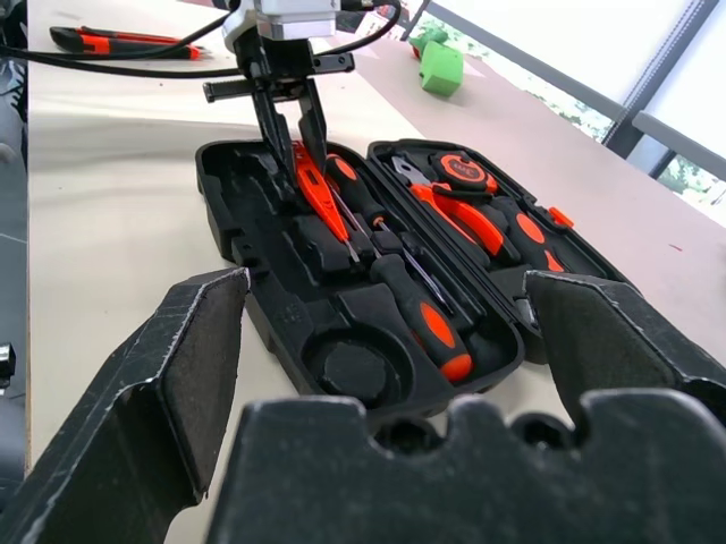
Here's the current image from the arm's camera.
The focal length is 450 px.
Comparing the surface at [684, 39] with the surface at [290, 164], the object at greater depth is the surface at [684, 39].
Between the orange-and-black utility knife at pixel [132, 42] and the surface at [701, 138], the one closer to the camera is the orange-and-black utility knife at pixel [132, 42].
Between the surface at [170, 322] and the surface at [251, 262], the greater distance from the camera belongs to the surface at [251, 262].
Of the surface at [532, 224] and the surface at [66, 364], the shallower in depth is the surface at [66, 364].
